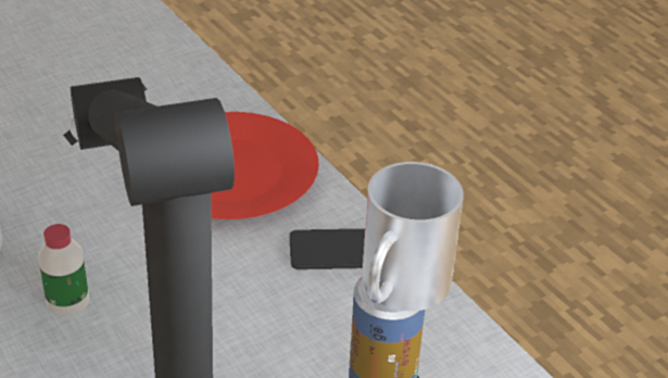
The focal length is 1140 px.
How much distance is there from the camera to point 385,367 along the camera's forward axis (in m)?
1.05

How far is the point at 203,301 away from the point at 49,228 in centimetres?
49.6

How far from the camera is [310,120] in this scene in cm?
288.7

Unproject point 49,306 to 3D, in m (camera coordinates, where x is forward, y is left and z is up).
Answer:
(1.363, 0.339, -0.140)

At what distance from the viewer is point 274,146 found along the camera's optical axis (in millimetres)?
1624

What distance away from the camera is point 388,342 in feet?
3.37

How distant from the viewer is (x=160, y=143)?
2.457ft

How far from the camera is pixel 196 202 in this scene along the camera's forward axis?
79.2cm

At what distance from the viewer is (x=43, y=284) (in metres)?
1.34

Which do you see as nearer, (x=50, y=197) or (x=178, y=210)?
(x=178, y=210)

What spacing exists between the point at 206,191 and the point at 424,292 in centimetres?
28.8

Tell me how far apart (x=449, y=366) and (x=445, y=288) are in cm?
32.6

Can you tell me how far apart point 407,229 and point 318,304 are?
18.03 inches

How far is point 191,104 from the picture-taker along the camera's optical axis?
2.531 feet

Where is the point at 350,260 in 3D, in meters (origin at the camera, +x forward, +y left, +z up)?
(1.442, -0.021, -0.090)

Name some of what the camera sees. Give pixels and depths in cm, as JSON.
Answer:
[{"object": "bottle", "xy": [63, 272], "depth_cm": 131.9}, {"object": "can", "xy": [383, 349], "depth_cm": 103.3}, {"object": "phone", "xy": [327, 249], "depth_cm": 145.6}]
